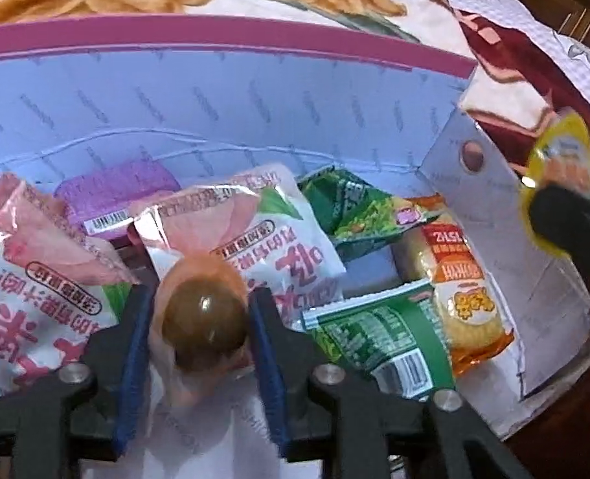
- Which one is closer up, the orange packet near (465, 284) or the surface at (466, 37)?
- Looks like the orange packet near (465, 284).
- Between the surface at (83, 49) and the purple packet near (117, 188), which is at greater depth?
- My answer is the purple packet near (117, 188).
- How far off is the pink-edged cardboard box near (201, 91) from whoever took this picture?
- The camera is 16.7 cm from the pink-edged cardboard box near (201, 91).
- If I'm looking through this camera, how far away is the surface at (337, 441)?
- It's about 6.6 cm away.
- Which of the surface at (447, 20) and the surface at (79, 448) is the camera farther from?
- The surface at (447, 20) sits farther back.
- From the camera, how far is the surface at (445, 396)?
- I'd say 7.7 cm.
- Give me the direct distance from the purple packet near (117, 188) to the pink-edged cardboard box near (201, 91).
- Roughly 5.9 cm in a straight line.
